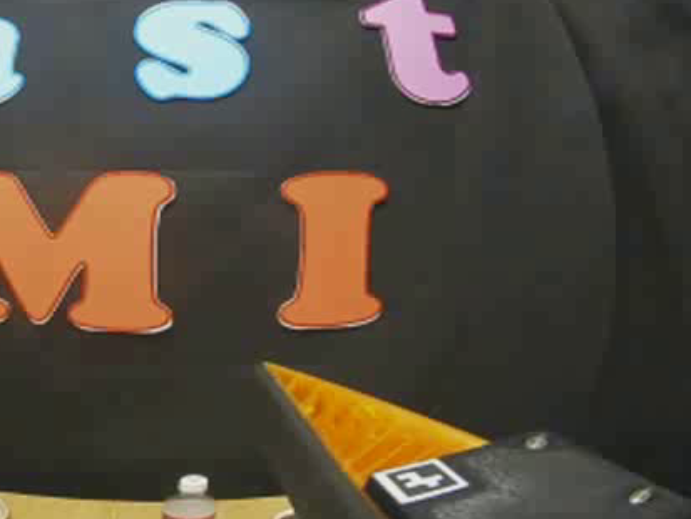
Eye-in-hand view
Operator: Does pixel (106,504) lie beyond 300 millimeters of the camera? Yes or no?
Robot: yes
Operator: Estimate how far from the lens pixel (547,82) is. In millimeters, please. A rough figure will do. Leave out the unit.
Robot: 952
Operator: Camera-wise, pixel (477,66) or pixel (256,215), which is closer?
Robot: pixel (256,215)
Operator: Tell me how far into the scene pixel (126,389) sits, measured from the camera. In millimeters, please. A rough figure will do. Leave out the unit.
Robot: 716
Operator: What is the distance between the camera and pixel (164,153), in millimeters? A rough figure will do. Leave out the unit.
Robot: 737
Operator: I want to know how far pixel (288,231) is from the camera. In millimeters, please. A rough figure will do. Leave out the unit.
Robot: 785
